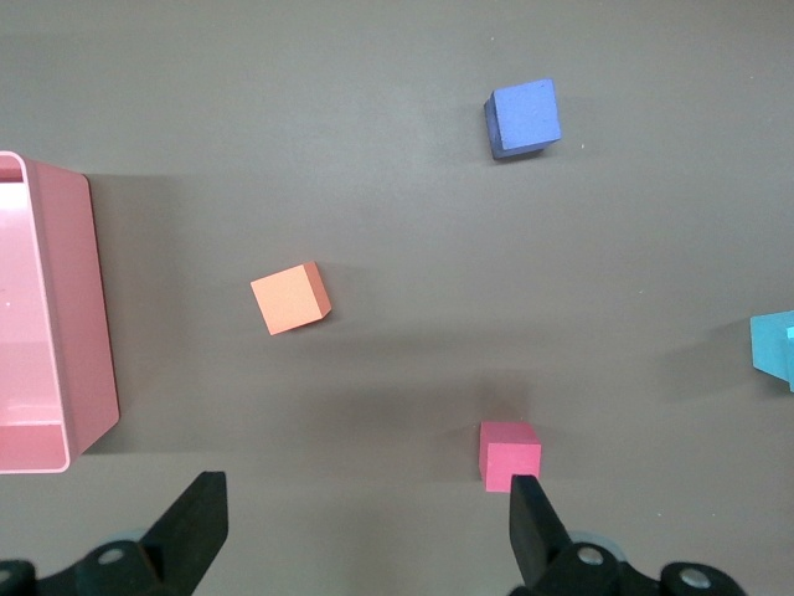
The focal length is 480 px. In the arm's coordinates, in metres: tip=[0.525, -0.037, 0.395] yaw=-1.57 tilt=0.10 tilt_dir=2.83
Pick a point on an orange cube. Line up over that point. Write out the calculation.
Orange cube: pixel (293, 301)
Spot straight below the gripper: (403, 292)
Offset right in the image ≈ -0.112 m
Offset up in the image ≈ 0.003 m
Image right, in the arm's axes = (cos(yaw), sin(yaw)) = (cos(-1.57), sin(-1.57)) = (0.001, -1.000)
Image up, in the arm's axes = (-sin(yaw), cos(yaw)) = (1.000, 0.001)
Move = offset right × image right + offset up × image up = -0.112 × (0.001, -1.000) + 0.003 × (1.000, 0.001) = (0.003, 0.112) m
Goal = tip + move = (0.525, -0.037) + (0.003, 0.112) = (0.528, 0.075) m
Distance to move = √(0.003² + 0.112²) = 0.112 m
Lined up already (within 0.02 m)? 0.112 ≥ 0.02, so no
